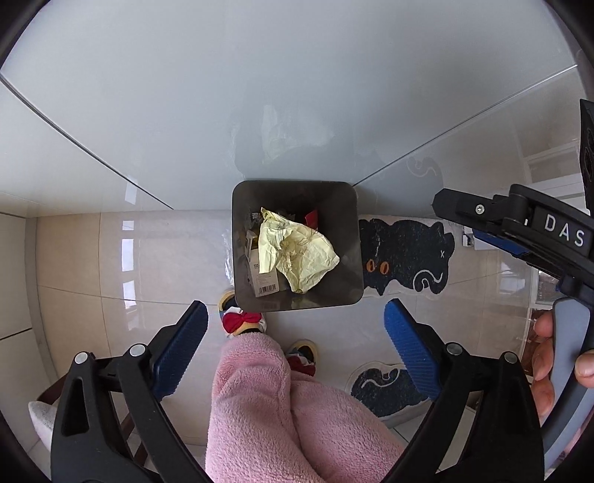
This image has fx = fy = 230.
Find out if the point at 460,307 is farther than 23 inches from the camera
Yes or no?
Yes
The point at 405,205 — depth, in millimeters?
545 millimeters
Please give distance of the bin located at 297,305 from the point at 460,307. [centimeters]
97.8 centimeters
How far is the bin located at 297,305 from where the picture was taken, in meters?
0.344 meters
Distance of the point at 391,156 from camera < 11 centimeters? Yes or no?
No
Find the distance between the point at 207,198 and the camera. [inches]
18.0 inches
